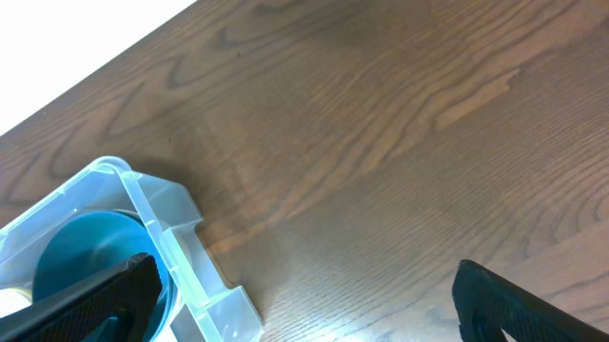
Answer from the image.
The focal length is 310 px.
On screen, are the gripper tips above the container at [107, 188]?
No
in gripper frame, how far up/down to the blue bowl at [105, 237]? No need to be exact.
Down: 17cm
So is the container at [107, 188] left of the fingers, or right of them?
Left
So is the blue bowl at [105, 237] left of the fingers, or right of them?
Left
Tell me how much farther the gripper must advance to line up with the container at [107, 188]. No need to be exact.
Around 24cm
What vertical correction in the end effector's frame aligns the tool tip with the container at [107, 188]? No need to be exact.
Down: 9cm
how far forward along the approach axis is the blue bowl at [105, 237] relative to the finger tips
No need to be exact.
Around 24cm
